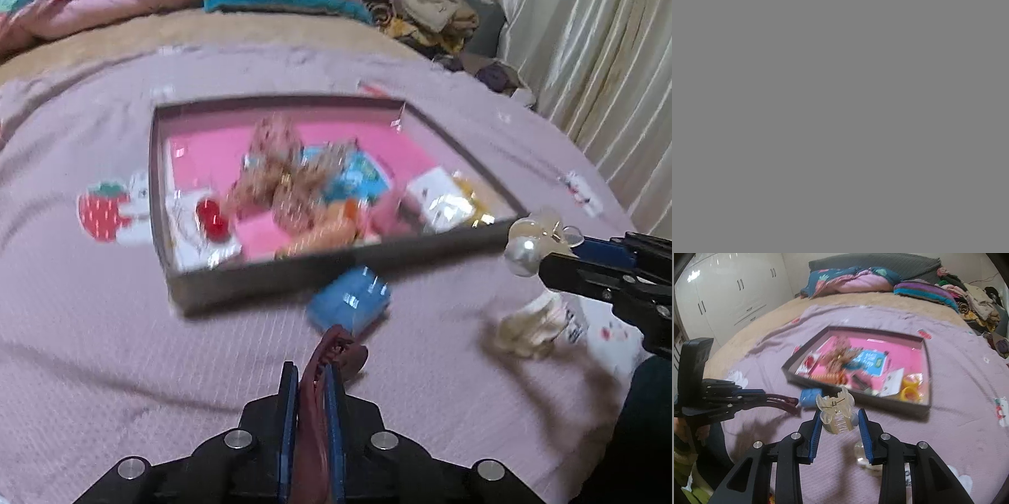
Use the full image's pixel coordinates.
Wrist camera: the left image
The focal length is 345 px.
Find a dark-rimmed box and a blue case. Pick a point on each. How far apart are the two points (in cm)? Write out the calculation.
Dark-rimmed box: at (310, 265), depth ≈ 19.8 cm
Blue case: at (350, 304), depth ≈ 19.6 cm
Difference in the image plane ≈ 3.2 cm
Depth difference = 19.8 - 19.6 = 0.2 cm
Straight-line distance = sqrt(difference in the image plane^2 + depth difference^2) = sqrt(3.2^2 + 0.2^2) = 3.2 cm
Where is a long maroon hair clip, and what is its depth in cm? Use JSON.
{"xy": [312, 438], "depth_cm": 10.4}
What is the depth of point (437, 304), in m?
0.23
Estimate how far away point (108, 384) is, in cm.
16.0
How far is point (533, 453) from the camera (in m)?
0.18
